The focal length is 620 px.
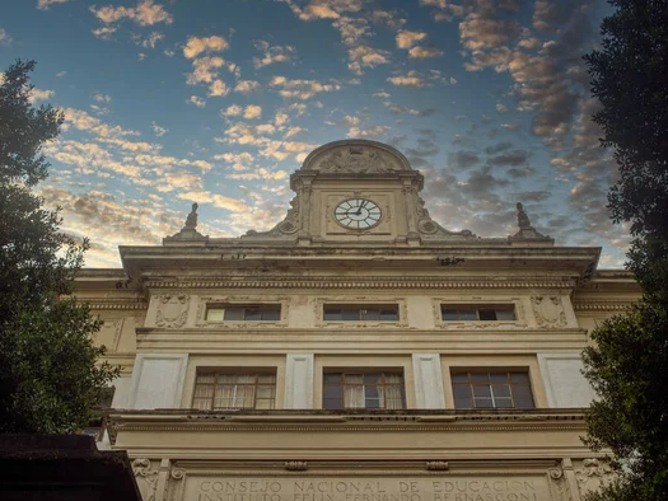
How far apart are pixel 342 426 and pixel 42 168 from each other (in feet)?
32.4

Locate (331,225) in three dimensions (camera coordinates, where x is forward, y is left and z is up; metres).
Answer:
(21.94, 0.09, 0.88)

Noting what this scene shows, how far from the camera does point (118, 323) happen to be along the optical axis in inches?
791

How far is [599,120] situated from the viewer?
42.1 ft

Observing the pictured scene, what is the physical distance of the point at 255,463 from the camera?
1619 centimetres

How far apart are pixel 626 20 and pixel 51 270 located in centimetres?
1323

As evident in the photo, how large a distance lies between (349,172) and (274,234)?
3811mm

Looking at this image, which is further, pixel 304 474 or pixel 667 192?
pixel 304 474

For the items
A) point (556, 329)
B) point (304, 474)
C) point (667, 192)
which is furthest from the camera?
point (556, 329)

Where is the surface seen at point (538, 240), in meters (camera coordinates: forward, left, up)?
(21.26, -7.03, 0.33)

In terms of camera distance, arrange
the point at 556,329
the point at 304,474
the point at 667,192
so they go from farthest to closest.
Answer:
the point at 556,329 > the point at 304,474 > the point at 667,192

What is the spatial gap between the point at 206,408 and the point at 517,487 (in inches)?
342

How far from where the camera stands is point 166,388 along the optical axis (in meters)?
17.7

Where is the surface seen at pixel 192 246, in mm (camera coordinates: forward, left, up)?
(20527, 4687, 149)

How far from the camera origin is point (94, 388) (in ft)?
45.0

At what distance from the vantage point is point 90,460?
5.88 m

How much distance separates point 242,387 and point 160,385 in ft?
7.61

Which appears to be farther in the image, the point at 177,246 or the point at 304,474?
the point at 177,246

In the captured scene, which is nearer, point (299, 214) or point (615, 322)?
point (615, 322)

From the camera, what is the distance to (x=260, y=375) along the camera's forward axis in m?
18.5

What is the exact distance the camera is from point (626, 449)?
39.4 feet

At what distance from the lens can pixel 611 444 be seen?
12444 millimetres

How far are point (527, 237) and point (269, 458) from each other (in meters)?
11.5
